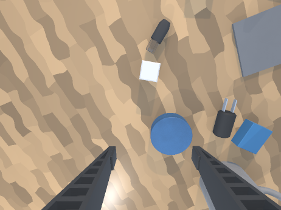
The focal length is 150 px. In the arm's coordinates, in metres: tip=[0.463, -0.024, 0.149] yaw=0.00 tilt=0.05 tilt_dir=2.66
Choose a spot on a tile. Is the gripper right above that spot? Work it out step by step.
Tile: pixel (266, 39)
Where the gripper would land: (153, 131)
Offset right in the image: about 0.144 m
Offset up in the image: about 0.124 m
Image right, in the arm's axes = (cos(yaw), sin(yaw)) = (cos(0.00), sin(0.00)) = (1.000, 0.000)
Image up, in the arm's axes = (-sin(yaw), cos(yaw)) = (0.000, 1.000)
Move = offset right * image right + offset up * image up = 0.144 * (1.000, 0.000) + 0.124 * (0.000, 1.000) = (0.144, 0.124) m
New position = tip + move = (0.463, -0.024) + (0.144, 0.124) = (0.607, 0.100) m
Length of the move = sqrt(0.144^2 + 0.124^2) = 0.190 m
Lined up (within 0.02 m)? 0.190 >= 0.02, so no
